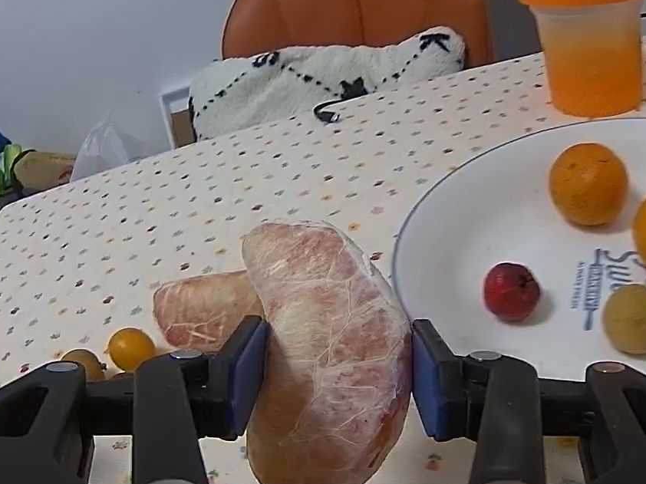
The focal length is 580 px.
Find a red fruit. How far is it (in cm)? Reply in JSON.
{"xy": [512, 291], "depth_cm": 22.4}
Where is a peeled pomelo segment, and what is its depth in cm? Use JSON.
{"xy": [327, 344], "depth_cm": 12.5}
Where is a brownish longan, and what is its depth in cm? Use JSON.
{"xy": [635, 320], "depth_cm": 18.8}
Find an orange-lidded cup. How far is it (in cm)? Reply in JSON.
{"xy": [591, 35], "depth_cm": 36.1}
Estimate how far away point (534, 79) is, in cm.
47.7
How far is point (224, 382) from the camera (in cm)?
9.8
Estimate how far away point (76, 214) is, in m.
0.493
